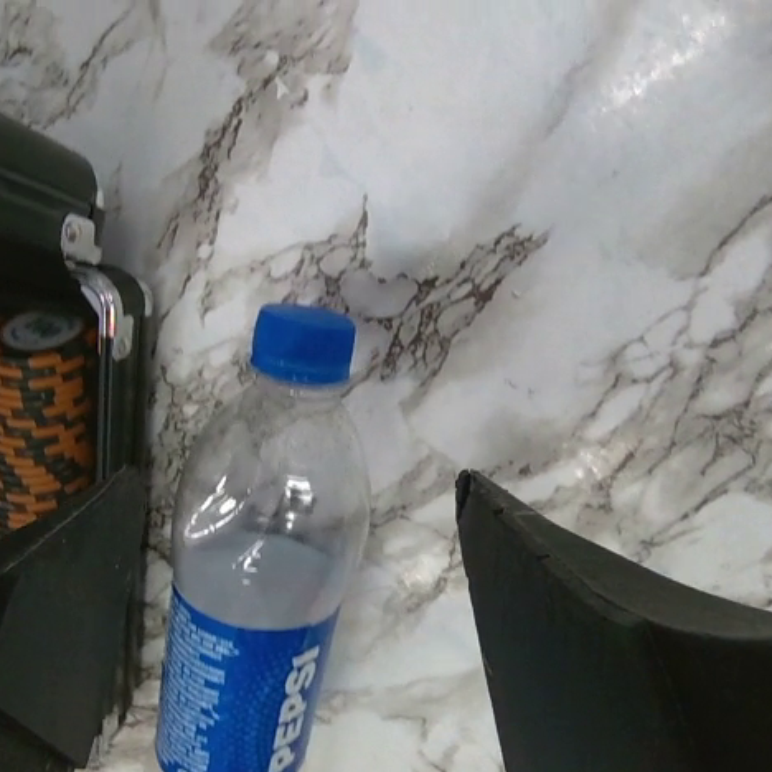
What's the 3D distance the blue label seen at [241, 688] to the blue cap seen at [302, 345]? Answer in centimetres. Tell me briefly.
The blue label seen at [241, 688] and the blue cap seen at [302, 345] are 11.1 centimetres apart.
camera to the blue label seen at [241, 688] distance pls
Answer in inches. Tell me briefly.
The blue label seen at [241, 688] sits 8.1 inches from the camera.
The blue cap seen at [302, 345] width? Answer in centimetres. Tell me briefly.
The blue cap seen at [302, 345] is approximately 2.9 centimetres in width.
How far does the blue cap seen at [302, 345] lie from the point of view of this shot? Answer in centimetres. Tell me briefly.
The estimated depth of the blue cap seen at [302, 345] from the camera is 18.4 centimetres.
